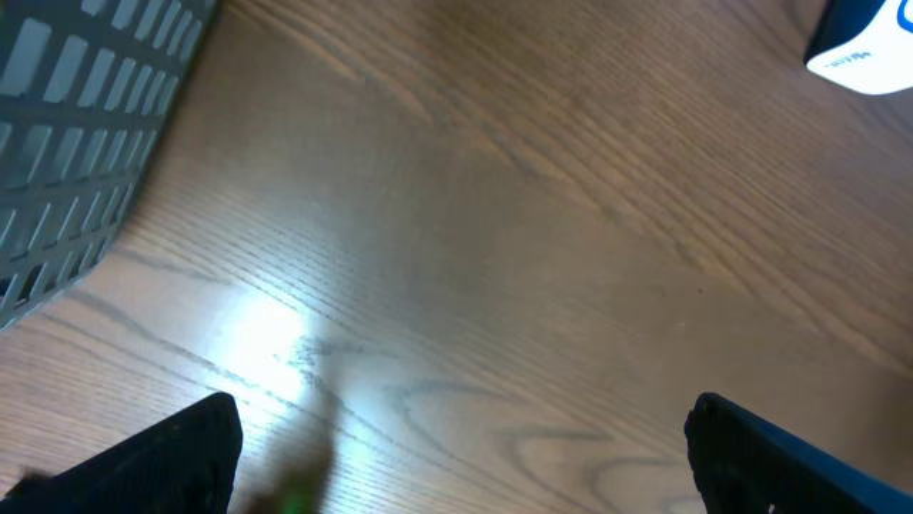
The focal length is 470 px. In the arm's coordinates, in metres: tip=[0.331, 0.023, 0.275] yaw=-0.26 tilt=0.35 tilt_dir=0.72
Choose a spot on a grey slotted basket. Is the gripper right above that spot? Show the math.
Grey slotted basket: at (96, 54)
Going straight down, the gripper lands at: (387, 240)
Gap right in the picture ≈ -0.126 m
Gap up in the picture ≈ 0.099 m
Picture right, in the arm's axes = (cos(yaw), sin(yaw)) = (cos(-0.26), sin(-0.26)) = (0.966, -0.257)
Picture up, in the arm's axes = (-sin(yaw), cos(yaw)) = (0.257, 0.966)
Move = gap right · picture right + gap up · picture up = -0.126 · (0.966, -0.257) + 0.099 · (0.257, 0.966) = (-0.096, 0.128) m
Goal = tip + move = (0.331, 0.023) + (-0.096, 0.128) = (0.235, 0.151) m
Length of the move = √((-0.096)² + 0.128²) = 0.160 m
Lined up (within 0.02 m)? 0.160 ≥ 0.02, so no
